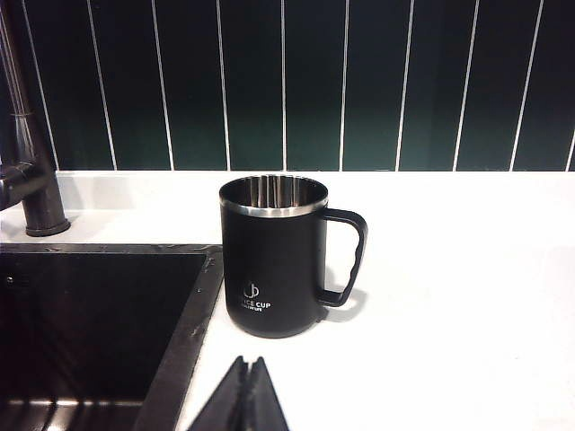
Q: Check whether the end effector's approach axis comes within 40mm of the mug.
A: No.
